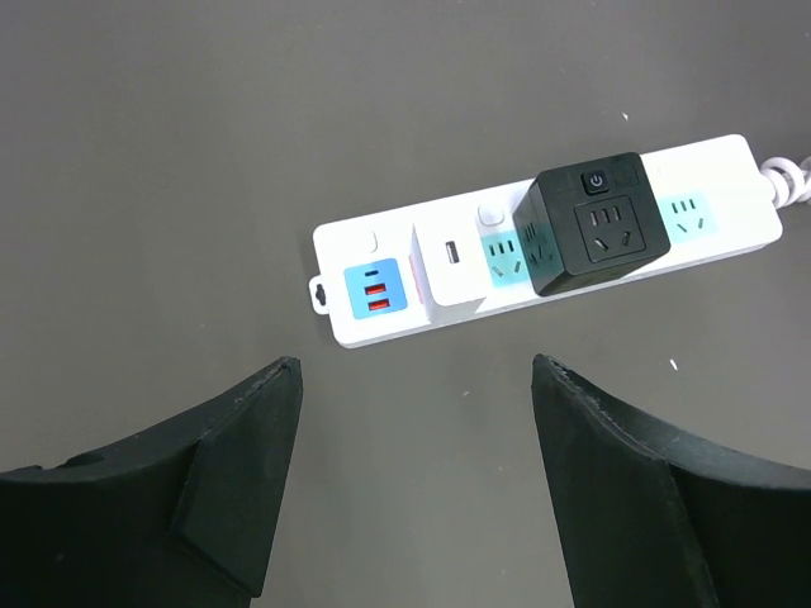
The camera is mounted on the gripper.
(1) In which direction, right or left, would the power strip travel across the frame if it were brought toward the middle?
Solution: Left.
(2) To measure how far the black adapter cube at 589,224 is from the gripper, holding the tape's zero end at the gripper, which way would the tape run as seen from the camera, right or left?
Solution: Right.
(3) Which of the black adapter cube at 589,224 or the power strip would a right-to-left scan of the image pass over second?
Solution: The black adapter cube.
